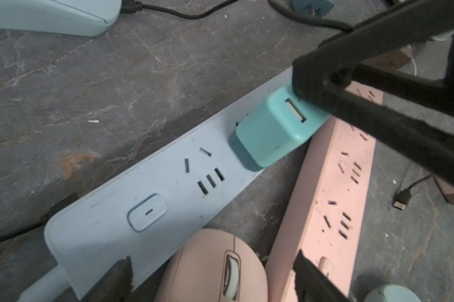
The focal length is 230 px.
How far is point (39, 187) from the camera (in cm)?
12.2
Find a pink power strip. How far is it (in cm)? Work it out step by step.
Location: (335, 209)
Edge pixels: (280, 225), (358, 240)
Apparent size = sqrt((358 - 280)**2 + (240 - 225)**2) = 79 px
True size ~ 5.3 cm
Depth = focal length * true size / apparent size = 230 * 5.3 / 79 = 15.4 cm
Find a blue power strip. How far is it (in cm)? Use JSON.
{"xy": [110, 214], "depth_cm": 10.6}
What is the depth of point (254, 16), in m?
0.237
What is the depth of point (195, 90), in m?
0.180
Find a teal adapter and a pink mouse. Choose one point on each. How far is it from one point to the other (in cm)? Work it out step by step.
Teal adapter: pixel (274, 130), depth ~ 10.9 cm
Pink mouse: pixel (205, 298), depth ~ 10.9 cm
Difference across the image ~ 8.0 cm
Depth difference = 10.9 - 10.9 = 0.0 cm
Straight-line distance = sqrt(difference across the image**2 + depth difference**2) = sqrt(8.0**2 + 0.0**2) = 8.0 cm
